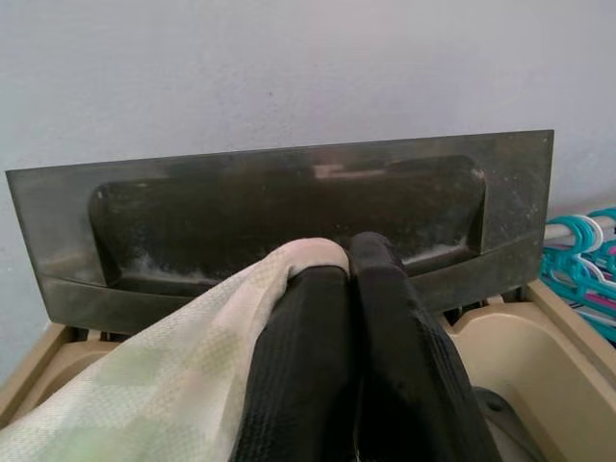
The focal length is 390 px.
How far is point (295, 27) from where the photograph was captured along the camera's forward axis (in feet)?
1.36

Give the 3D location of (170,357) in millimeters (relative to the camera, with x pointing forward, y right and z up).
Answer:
(78, -28, -26)

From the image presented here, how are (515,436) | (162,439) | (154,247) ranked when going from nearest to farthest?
1. (162,439)
2. (154,247)
3. (515,436)

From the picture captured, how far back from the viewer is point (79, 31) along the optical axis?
39.0 cm

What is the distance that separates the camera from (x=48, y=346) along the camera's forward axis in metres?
0.32

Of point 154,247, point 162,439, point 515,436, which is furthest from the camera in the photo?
point 515,436

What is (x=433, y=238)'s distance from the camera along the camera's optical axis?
13.03 inches

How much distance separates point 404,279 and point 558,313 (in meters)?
0.37

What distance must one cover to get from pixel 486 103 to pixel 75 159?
0.49 meters

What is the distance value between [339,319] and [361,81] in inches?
16.78

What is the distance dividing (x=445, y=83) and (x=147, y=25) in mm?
336

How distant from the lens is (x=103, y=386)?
0.08 metres

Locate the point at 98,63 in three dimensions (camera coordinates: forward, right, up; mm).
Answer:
(401, -218, 168)

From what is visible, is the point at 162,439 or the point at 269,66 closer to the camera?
the point at 162,439

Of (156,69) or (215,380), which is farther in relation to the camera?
(156,69)

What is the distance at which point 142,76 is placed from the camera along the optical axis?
0.41 meters

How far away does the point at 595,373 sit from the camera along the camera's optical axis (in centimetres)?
32.1

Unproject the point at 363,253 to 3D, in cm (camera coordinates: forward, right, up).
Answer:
(8.2, 1.2, -0.6)

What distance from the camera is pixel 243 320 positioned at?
6.9 cm

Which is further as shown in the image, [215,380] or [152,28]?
[152,28]

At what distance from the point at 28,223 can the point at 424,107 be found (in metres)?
0.42

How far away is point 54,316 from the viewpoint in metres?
0.30
